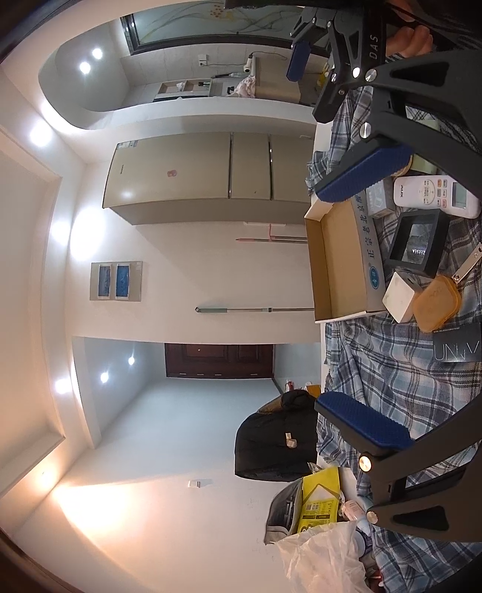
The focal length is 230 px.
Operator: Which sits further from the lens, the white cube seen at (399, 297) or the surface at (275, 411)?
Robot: The surface at (275, 411) is the more distant one.
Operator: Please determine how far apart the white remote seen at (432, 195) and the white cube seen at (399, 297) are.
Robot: Approximately 0.13 meters.
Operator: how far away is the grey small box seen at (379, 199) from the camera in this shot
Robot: Roughly 0.26 meters.
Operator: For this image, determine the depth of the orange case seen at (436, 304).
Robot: Estimated at 0.17 meters.
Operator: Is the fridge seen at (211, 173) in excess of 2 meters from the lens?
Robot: no
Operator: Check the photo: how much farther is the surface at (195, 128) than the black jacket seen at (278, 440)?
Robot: About 0.20 meters further away.
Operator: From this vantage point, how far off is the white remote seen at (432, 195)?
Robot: I'd estimate 0.16 meters.
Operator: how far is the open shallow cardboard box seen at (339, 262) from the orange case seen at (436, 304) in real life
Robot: About 0.26 meters, straight-line.
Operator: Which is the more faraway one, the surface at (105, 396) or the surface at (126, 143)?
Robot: The surface at (105, 396) is the more distant one.
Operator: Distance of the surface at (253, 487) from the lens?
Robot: 1.44 meters from the camera.
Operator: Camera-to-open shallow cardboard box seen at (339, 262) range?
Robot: 0.42 meters from the camera.
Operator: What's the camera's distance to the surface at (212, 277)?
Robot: It's about 1.72 meters away.
